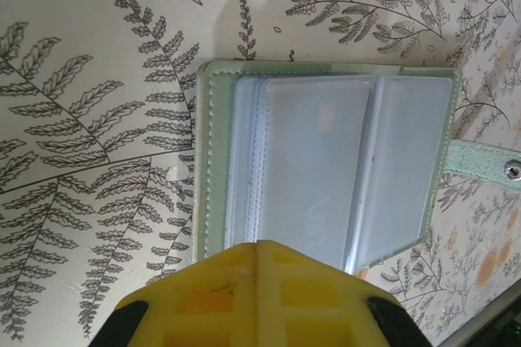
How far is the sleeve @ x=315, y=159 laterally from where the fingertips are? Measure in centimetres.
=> 2.2 centimetres right
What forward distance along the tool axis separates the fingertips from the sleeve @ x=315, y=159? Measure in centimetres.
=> roughly 4.1 centimetres
